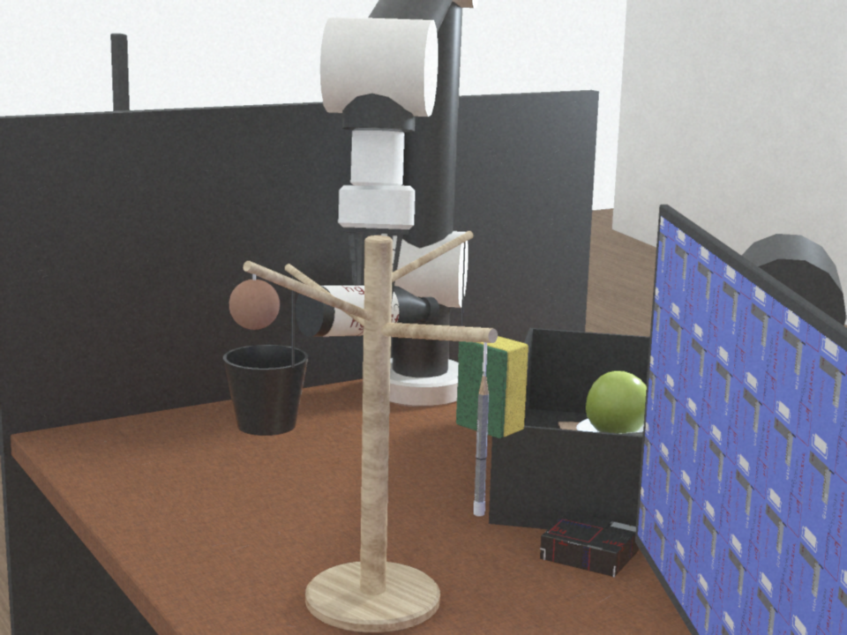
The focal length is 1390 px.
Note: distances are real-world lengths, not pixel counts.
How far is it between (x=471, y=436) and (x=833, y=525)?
3.385ft

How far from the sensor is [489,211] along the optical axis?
6.929 ft

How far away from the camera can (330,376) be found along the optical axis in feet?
6.69

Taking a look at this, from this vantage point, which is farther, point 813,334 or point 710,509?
point 710,509

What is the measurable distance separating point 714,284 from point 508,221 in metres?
1.10

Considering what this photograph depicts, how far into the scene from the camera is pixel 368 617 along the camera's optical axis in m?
1.33

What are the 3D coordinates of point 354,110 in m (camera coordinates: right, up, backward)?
(-0.076, 0.227, -1.523)

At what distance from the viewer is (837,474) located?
32.50 inches

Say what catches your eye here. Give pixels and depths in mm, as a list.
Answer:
- cup (266, 389): 1400 mm
- box (589, 543): 1465 mm

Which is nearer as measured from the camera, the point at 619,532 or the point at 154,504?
the point at 619,532

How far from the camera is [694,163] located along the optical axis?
19.768ft

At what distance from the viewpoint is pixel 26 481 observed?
6.024 feet

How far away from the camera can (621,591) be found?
4.668 feet

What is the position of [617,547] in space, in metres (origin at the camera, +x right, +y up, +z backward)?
(0.203, -0.241, -1.458)

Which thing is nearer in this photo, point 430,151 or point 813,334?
point 813,334

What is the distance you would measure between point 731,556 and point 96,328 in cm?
106.4

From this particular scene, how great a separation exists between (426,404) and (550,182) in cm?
43.7

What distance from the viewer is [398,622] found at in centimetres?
132.5
